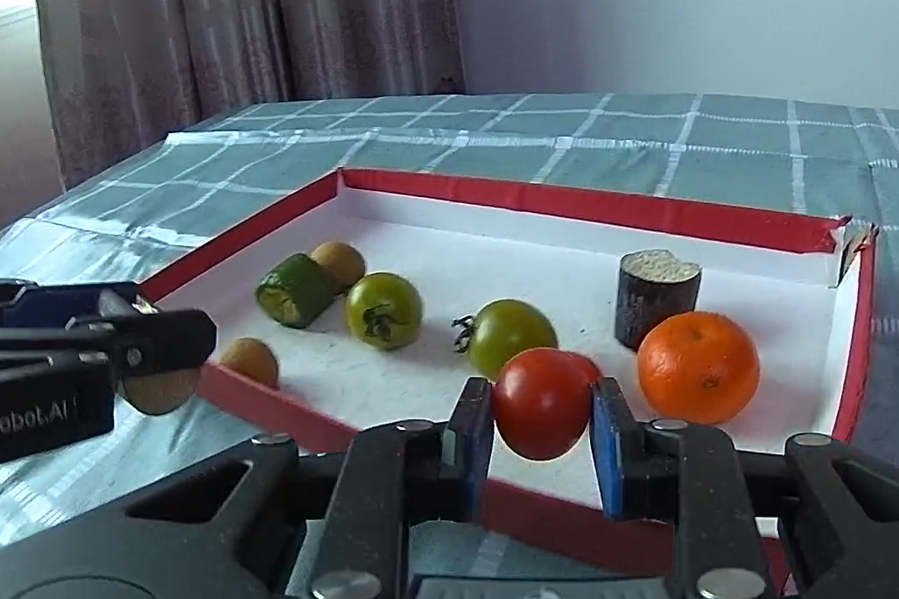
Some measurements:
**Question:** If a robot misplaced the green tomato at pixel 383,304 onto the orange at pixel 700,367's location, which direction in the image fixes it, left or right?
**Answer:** Left.

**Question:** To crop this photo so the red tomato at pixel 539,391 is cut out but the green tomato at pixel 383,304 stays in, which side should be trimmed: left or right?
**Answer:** Right.

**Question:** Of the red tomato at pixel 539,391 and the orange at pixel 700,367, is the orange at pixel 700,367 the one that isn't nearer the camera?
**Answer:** Yes.

